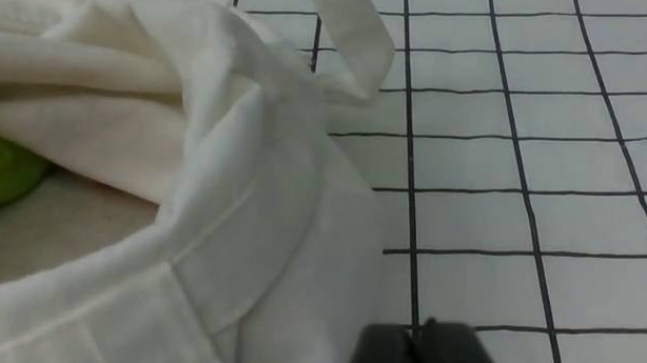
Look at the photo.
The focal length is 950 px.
Question: How far does the camera sit from the bag at [218, 258], in m? Roughly is fine.
Answer: approximately 0.24m

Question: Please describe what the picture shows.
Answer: The picture shows an open white fabric bag with a green object partly visible inside, resting on a white surface with a black grid pattern, with dark gripper tips at the bottom edge.

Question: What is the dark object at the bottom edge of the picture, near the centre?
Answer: It appears to be the blurred tips of the gripper.

Question: Measure how far the bag at [218, 258] and the spot at [285, 243] are from each other. Answer in m. Roughly is fine.
Answer: approximately 0.03m

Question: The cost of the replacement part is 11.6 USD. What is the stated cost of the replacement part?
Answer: The stated cost of the replacement part is 11.6 USD.

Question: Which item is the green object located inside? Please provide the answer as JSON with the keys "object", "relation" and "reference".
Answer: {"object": "green object", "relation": "in", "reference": "white fabric bag"}

Question: At what distance from the camera does the spot at [396, 235] appear, in m? Roughly is fine.
Answer: approximately 0.39m

